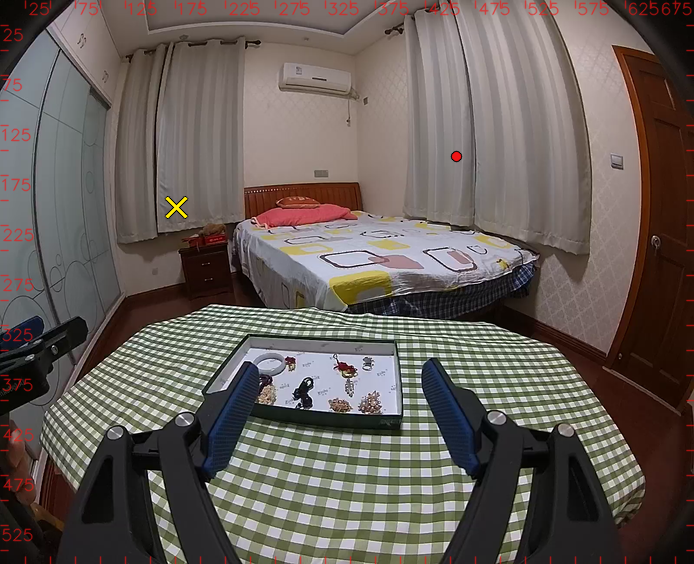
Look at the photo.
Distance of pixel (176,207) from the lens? Roughly 6.8 feet
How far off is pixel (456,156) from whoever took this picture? Roughly 5.4 feet
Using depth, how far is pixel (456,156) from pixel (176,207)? Roughly 8.1 feet
